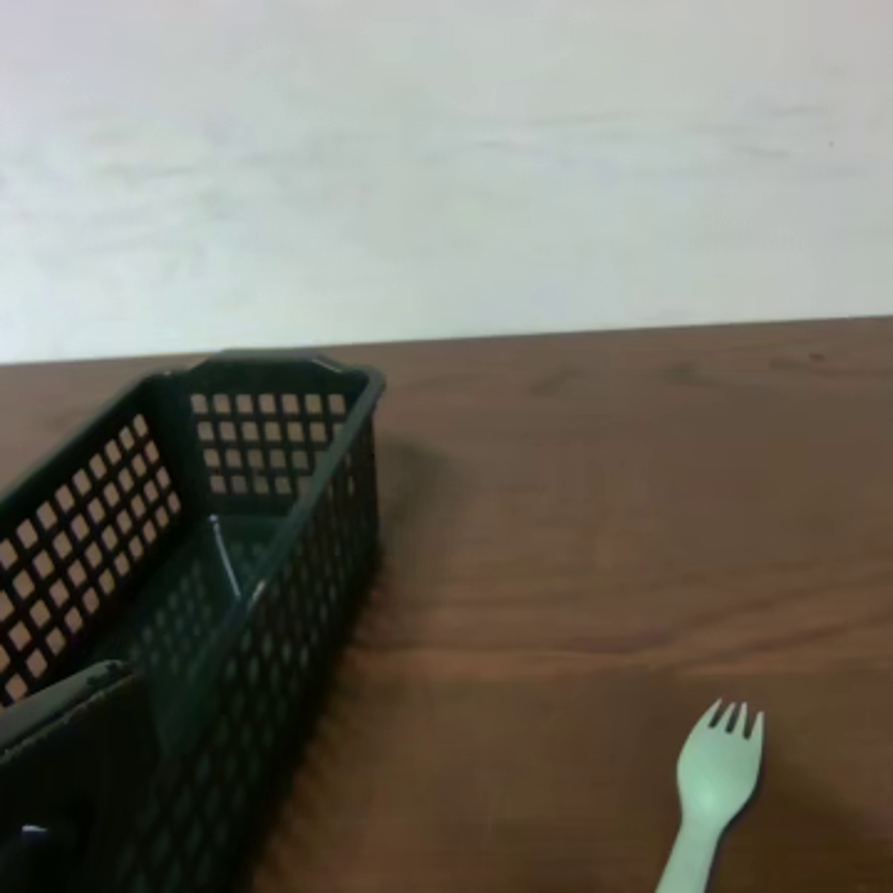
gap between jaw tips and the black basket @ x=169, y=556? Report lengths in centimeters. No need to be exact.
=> 35
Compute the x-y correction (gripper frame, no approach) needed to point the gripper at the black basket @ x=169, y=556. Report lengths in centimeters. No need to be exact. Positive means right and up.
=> [-18, -14]
